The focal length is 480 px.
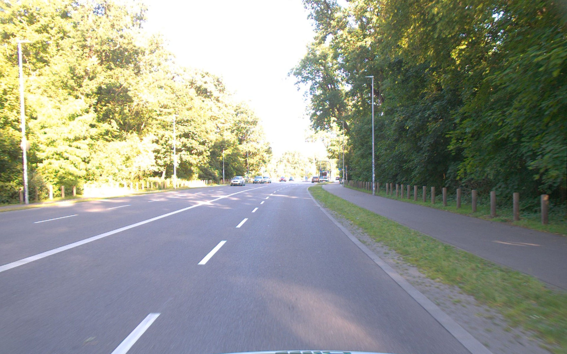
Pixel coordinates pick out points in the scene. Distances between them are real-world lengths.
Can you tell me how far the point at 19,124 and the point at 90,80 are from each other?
21013 mm

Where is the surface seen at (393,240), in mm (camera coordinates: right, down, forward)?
(2498, 1512, 11347)

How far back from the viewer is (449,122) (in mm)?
22529

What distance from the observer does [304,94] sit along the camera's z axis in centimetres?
6921

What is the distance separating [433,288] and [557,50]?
22.4ft

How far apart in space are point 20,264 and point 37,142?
1126 inches

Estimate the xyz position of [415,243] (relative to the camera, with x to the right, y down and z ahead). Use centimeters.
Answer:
(287, 149, 1075)

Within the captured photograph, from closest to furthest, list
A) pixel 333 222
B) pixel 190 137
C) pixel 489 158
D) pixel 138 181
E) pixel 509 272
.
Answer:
pixel 509 272, pixel 333 222, pixel 489 158, pixel 138 181, pixel 190 137

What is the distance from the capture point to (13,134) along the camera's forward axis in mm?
26311

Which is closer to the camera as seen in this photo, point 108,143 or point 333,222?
point 333,222

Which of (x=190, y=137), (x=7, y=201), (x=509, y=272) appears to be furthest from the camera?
(x=190, y=137)

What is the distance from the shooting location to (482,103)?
1828 cm

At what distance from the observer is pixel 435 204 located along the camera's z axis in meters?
23.1

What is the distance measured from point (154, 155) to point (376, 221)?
48.6 metres

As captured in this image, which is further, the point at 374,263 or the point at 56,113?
the point at 56,113

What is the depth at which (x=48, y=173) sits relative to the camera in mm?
33861

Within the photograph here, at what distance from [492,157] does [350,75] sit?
30.7 metres

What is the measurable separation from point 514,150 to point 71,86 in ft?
116

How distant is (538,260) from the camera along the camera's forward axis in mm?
8618

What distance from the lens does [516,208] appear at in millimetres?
14706

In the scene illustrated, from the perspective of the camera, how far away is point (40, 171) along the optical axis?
32606mm

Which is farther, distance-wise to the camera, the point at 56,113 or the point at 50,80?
the point at 50,80

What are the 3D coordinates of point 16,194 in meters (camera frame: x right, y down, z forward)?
(-15.37, 1.08, 26.96)
